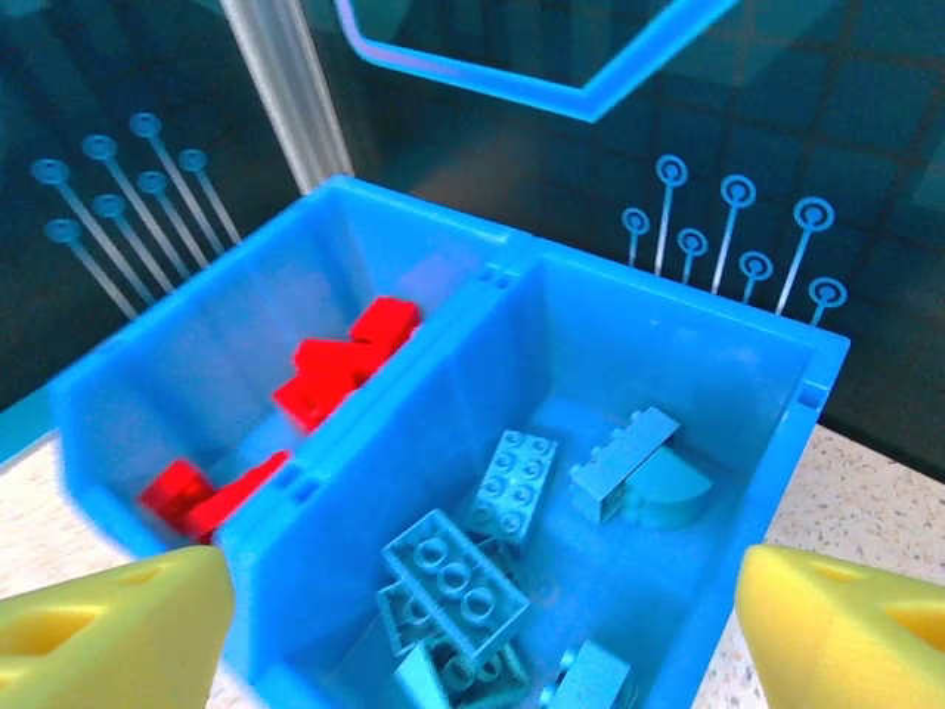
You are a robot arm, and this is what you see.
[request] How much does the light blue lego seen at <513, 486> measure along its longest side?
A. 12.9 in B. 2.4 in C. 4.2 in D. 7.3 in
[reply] B. 2.4 in
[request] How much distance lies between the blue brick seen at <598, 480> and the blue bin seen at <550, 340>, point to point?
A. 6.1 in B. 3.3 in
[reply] B. 3.3 in
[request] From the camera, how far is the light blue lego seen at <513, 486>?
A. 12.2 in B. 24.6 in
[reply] A. 12.2 in
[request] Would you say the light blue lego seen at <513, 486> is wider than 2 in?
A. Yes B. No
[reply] B. No
